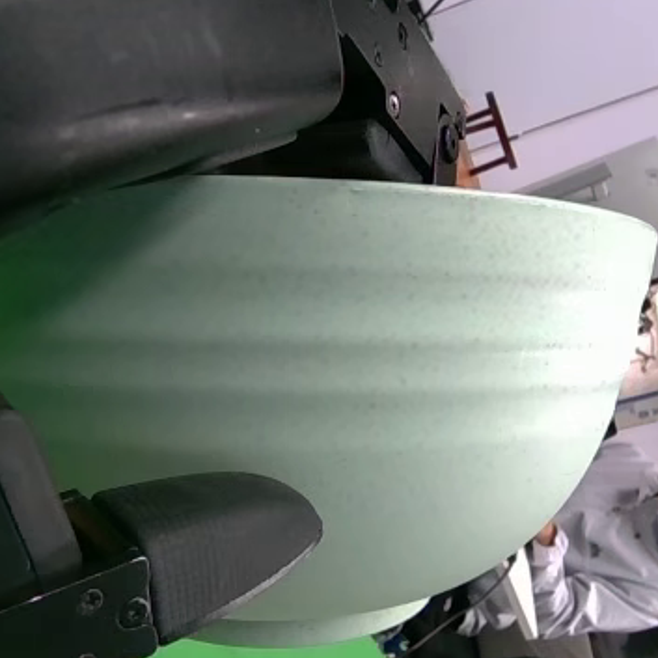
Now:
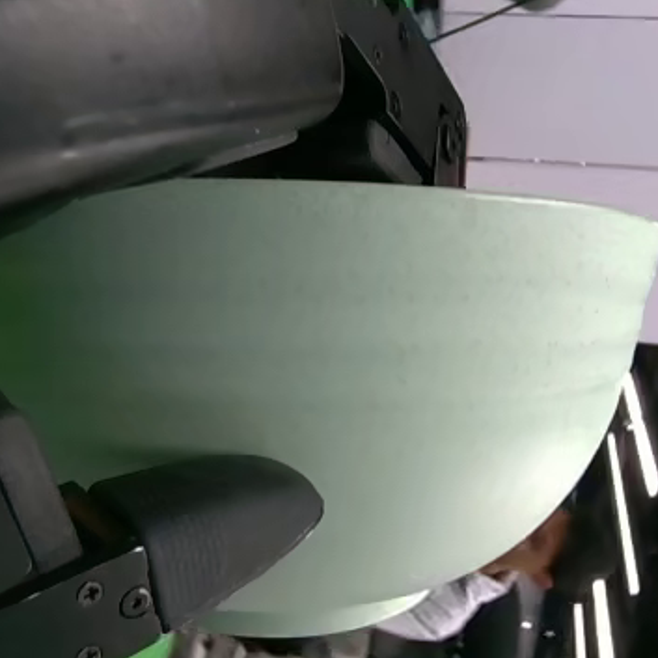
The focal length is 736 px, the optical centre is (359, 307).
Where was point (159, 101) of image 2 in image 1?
on the gripper
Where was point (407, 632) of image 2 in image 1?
[628, 625]
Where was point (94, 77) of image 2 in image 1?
moved
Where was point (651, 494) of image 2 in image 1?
out of view
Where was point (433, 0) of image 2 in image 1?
[413, 5]
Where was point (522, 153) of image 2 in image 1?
[554, 115]
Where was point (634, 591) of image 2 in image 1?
out of view
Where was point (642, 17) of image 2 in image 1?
out of view
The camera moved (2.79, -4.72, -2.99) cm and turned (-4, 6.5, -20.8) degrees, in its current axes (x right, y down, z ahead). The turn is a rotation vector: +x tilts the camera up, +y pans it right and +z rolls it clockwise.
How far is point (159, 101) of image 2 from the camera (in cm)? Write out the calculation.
Same point in image 1: it moves with the camera, so can't triangulate
Estimated depth ≈ 6.6 cm
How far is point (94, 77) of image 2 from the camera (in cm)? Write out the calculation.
Same point in image 1: it moved, so can't triangulate
Estimated depth ≈ 6.3 cm
